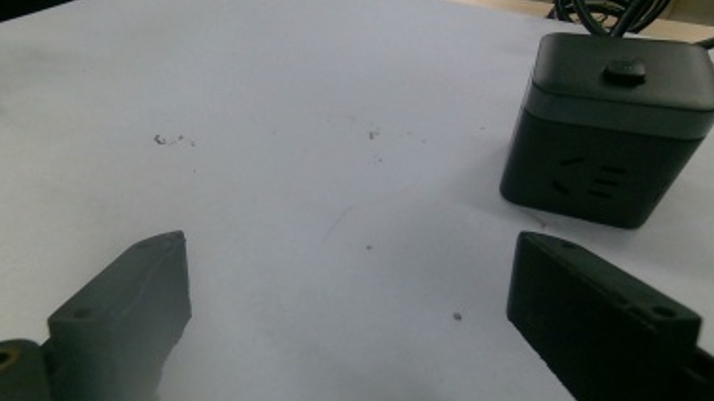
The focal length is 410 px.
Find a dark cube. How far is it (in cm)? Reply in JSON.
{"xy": [616, 132], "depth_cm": 14.9}
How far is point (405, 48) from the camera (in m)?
0.316
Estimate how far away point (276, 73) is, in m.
0.307
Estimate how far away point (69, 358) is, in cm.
6.4
